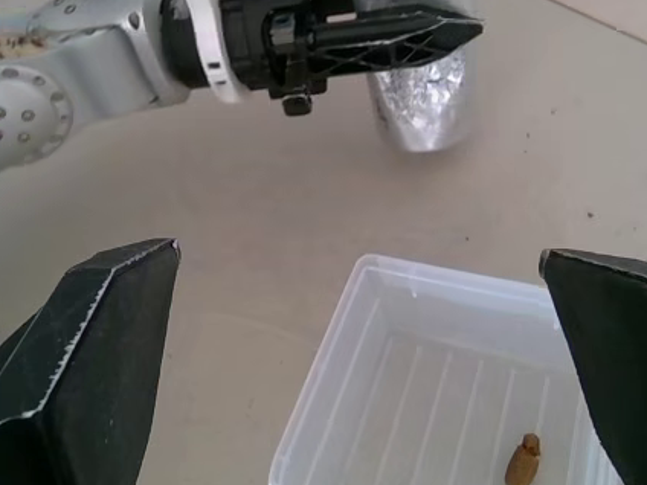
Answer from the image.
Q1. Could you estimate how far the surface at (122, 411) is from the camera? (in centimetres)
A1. 7.6 cm

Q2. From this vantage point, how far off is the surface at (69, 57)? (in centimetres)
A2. 25.3 cm

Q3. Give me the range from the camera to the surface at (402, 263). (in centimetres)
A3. 25.0 cm

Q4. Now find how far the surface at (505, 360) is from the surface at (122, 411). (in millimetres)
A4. 215 mm

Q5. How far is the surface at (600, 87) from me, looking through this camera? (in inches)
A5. 13.2 in

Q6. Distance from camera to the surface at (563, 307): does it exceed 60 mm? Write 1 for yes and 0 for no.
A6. 1

